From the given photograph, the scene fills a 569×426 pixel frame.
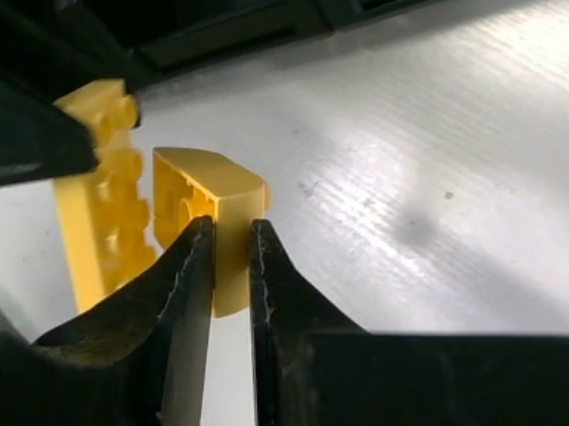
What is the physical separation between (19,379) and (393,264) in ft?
0.87

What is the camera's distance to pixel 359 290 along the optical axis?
305 millimetres

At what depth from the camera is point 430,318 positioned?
0.946 ft

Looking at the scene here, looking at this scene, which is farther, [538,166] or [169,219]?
[538,166]

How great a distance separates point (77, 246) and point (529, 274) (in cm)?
19.8

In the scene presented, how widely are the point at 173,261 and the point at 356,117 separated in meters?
0.20

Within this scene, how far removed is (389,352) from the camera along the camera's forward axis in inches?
1.34

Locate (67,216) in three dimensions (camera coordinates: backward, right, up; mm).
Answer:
(-150, -57, -1)

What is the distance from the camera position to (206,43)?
0.958 ft

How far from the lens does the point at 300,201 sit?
317 mm

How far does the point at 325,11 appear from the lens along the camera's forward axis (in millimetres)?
255

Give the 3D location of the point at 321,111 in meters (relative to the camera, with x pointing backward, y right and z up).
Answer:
(-0.305, 0.019, 0.054)

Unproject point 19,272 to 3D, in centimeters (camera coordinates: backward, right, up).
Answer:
(-44.7, -20.7, -4.7)

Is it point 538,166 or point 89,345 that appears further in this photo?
point 538,166

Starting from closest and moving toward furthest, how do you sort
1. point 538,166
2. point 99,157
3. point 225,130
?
1. point 99,157
2. point 538,166
3. point 225,130

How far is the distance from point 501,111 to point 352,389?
253 mm

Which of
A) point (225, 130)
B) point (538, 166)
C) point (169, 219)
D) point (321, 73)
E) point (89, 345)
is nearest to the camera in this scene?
point (89, 345)

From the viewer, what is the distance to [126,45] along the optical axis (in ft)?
0.99

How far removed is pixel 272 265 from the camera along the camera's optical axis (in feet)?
0.36

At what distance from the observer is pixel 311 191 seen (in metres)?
0.31

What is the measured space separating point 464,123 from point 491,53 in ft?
0.11

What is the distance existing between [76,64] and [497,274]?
0.20 meters

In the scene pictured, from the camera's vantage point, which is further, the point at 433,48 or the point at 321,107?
the point at 321,107
